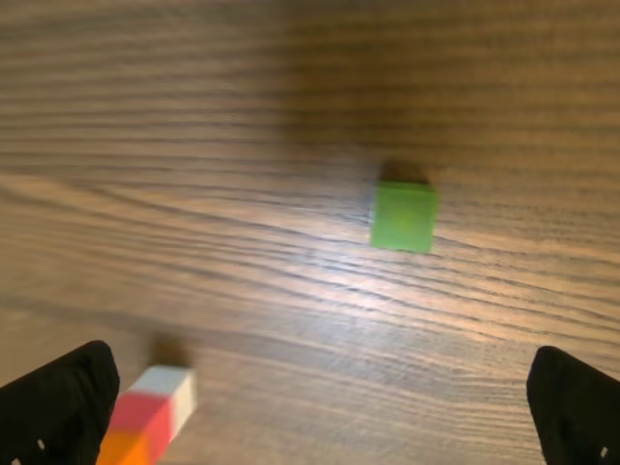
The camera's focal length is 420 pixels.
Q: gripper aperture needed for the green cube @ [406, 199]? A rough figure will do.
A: ~3 cm
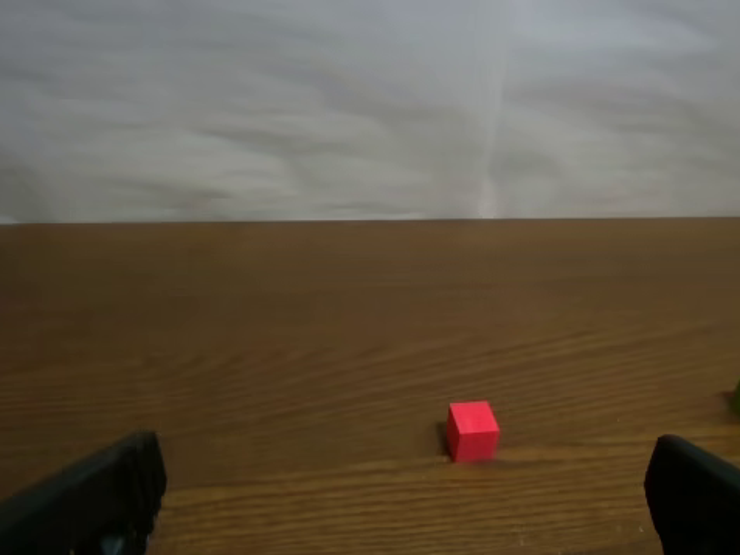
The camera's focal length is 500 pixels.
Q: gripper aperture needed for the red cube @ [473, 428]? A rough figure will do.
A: ~3 cm
